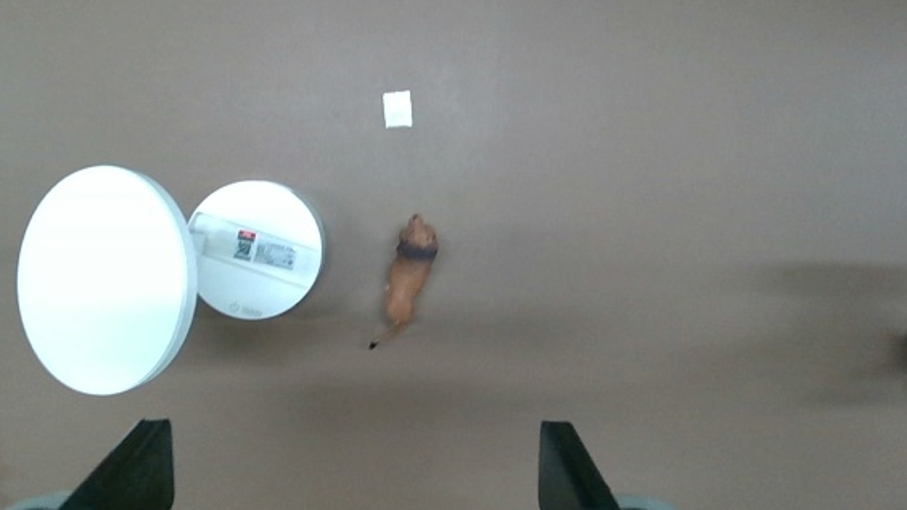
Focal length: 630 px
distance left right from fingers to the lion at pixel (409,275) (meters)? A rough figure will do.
Right by 0.02m.
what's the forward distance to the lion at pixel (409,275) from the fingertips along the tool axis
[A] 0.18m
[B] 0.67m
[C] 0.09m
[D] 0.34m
[D] 0.34m
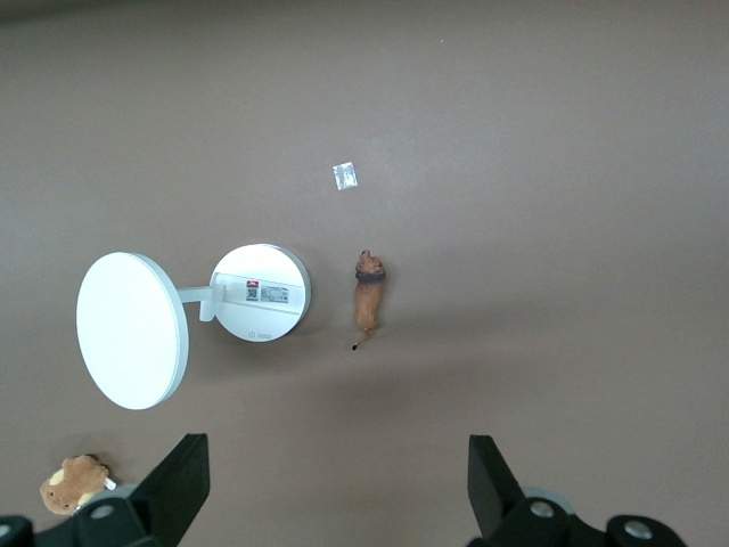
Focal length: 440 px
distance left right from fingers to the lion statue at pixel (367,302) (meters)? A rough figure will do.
Right by 0.01m.
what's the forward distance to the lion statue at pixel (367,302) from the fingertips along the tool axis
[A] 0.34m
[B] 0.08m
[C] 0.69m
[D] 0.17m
[A] 0.34m
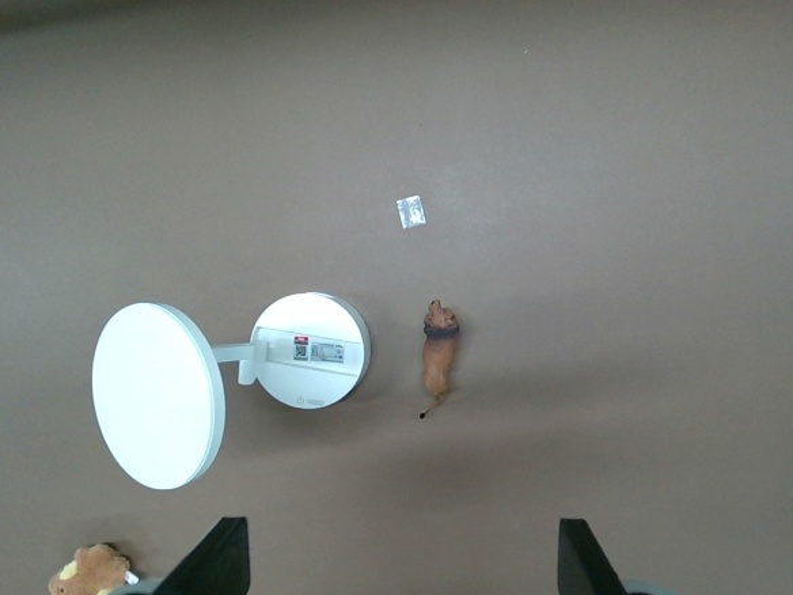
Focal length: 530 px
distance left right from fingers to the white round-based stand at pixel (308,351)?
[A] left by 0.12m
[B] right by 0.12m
[A] left by 0.12m
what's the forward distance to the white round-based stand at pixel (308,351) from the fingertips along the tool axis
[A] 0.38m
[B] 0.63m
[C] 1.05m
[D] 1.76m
[A] 0.38m
